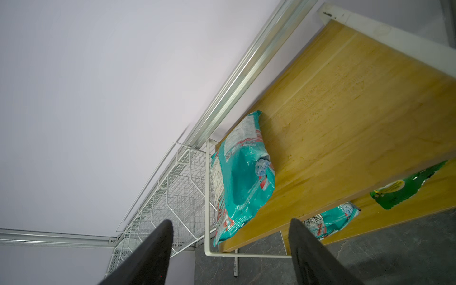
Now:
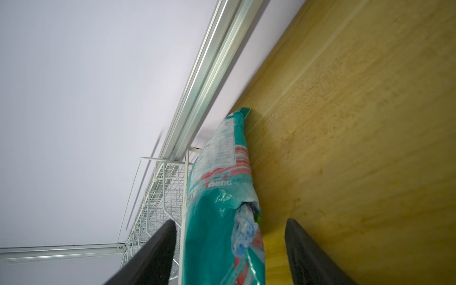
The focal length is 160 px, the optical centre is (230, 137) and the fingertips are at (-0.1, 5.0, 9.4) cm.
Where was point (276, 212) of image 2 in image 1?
[279, 164]
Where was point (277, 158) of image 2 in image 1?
[279, 138]
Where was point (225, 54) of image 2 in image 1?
[248, 79]
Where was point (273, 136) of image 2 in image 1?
[277, 126]
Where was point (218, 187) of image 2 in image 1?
[248, 146]
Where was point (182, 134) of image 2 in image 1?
[206, 129]
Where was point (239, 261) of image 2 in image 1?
[261, 176]
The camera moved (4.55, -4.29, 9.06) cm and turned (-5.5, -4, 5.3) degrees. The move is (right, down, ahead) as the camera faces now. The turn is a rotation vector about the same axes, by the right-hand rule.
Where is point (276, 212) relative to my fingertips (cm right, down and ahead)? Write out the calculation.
In image 1: (279, 164)
Lens distortion: small
With the camera's turn undone = (279, 164) rotated by (5.5, 4, -5.3) degrees = (293, 144)
Shift in y = 144 - 212 = -68 px
Pixels from centre = 144 - 137 = 7 px
Depth = (focal length × move down - pixels from centre × move ahead) / shift = (160 × (-4.29) - 7 × 9.06) / (-68) = (-686.4 - 63.42) / (-68) = -749.82 / (-68) = 11.0 cm
Right of the camera ≈ 3.2 cm
Down from the camera ≈ 4.9 cm
Offset = (right, down, depth) - fingertips = (3.2, 4.9, 11.0) - (-0.1, 5.0, 9.4) = (3.3, -0.1, 1.6) cm
Would the fingertips close on that exact spot? maybe
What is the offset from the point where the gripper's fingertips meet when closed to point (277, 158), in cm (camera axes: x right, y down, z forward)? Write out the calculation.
In image 1: (279, 138)
Lens distortion: small
With the camera's turn undone = (279, 138) rotated by (5.5, 4, -5.3) degrees = (291, 117)
Shift in y = 117 - 158 = -41 px
Pixels from centre = 117 - 137 = -20 px
Depth = (focal length × move down - pixels from centre × move ahead) / shift = (160 × (-4.29) - (-20) × 9.06) / (-41) = (-686.4 - (-181.2)) / (-41) = -505.2 / (-41) = 12.3 cm
Right of the camera = (x - centre x) × depth / focal length = (277 - 230) × 12.3 / 160 = 3.6 cm
Down from the camera = (y - centre y) × depth / focal length = (158 - 137) × 12.3 / 160 = 1.6 cm
Offset = (right, down, depth) - fingertips = (3.6, 1.6, 12.3) - (-0.1, 5.0, 9.4) = (3.7, -3.4, 2.9) cm
Would the fingertips close on that exact spot? no
